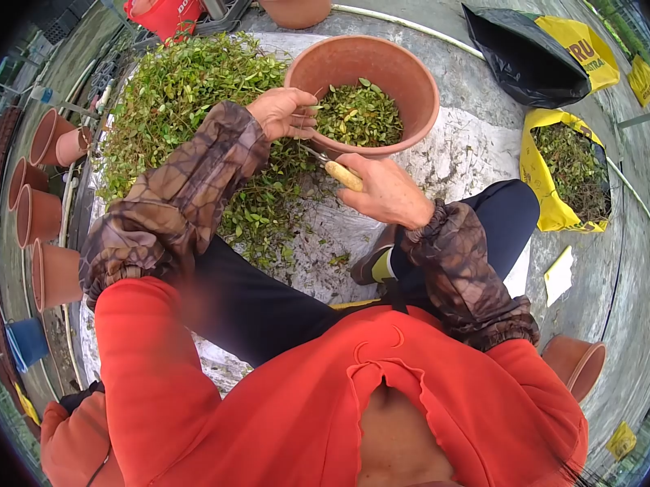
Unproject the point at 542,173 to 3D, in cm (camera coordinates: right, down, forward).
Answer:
(63.3, -21.0, 50.0)

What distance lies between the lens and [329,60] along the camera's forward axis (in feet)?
1.47

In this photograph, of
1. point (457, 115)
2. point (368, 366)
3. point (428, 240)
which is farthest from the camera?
point (457, 115)

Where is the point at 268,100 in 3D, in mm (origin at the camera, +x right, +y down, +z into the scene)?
(-71, -172, 261)

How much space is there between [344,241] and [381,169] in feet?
1.30

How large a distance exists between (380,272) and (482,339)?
11.75 inches

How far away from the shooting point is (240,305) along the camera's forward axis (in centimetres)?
34.5

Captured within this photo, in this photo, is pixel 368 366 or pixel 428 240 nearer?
pixel 368 366

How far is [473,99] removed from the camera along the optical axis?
25.90 inches

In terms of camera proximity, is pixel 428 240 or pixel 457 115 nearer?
pixel 428 240

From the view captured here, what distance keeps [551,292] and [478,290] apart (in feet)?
2.57

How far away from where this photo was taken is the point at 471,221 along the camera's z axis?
0.932ft

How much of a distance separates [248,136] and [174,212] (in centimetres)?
10.6

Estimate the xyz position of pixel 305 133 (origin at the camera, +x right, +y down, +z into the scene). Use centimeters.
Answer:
(-3.2, -17.1, 36.0)

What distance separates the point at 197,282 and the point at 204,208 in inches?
5.39

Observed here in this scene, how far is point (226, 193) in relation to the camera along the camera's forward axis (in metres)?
0.26

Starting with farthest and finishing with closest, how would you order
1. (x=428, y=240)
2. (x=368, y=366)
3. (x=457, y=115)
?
1. (x=457, y=115)
2. (x=428, y=240)
3. (x=368, y=366)

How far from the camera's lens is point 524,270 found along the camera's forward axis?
66.1cm

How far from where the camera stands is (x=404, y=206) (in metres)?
0.26

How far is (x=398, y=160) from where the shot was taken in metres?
0.64

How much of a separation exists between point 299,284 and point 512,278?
2.276 ft

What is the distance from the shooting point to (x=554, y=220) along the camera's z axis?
55.3 cm
